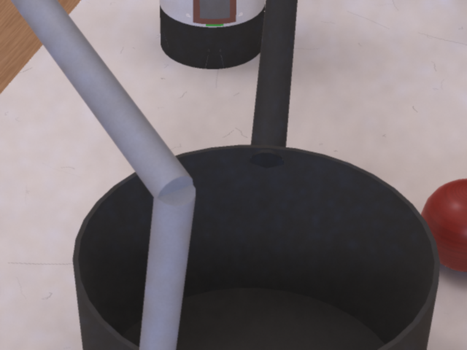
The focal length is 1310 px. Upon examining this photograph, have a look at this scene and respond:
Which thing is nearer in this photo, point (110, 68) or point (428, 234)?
point (428, 234)

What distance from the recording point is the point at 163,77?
1.068 metres

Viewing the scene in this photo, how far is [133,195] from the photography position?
774 mm

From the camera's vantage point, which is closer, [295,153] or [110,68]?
[295,153]

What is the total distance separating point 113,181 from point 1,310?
0.153 m

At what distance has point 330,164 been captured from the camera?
785mm

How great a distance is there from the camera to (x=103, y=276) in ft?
2.538

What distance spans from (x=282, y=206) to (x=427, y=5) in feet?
1.373

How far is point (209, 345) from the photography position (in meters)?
0.813

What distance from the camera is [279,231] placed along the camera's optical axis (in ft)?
2.715

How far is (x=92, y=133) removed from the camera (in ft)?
3.288

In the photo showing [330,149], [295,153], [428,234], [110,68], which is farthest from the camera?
[110,68]

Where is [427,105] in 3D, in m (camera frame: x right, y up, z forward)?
(0.154, 0.055, 1.040)

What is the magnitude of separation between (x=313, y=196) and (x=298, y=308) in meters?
0.082

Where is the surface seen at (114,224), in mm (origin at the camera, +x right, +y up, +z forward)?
(-70, -29, 769)

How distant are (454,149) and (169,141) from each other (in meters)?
0.217

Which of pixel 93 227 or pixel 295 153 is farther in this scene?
pixel 295 153

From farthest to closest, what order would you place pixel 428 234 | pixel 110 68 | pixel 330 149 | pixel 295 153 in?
pixel 110 68 → pixel 330 149 → pixel 295 153 → pixel 428 234

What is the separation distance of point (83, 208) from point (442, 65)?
34.3 centimetres

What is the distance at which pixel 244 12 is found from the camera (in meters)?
1.056

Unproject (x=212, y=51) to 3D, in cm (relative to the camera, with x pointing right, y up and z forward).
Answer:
(-1.7, 10.1, 106.9)

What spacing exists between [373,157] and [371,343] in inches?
8.09

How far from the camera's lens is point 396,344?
659 mm
